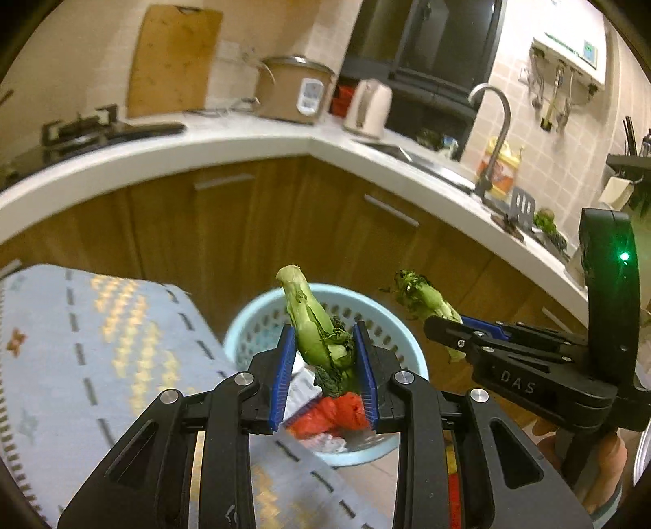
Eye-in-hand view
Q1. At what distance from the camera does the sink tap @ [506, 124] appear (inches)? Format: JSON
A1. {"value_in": 22.2}

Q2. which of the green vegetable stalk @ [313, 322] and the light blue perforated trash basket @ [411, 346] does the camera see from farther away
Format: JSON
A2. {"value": "light blue perforated trash basket"}

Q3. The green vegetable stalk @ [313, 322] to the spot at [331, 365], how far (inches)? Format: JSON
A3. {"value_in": 0.9}

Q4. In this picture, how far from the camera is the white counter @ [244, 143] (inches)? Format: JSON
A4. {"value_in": 17.0}

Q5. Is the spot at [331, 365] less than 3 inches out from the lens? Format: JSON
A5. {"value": false}

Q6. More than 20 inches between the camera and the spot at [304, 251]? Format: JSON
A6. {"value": true}

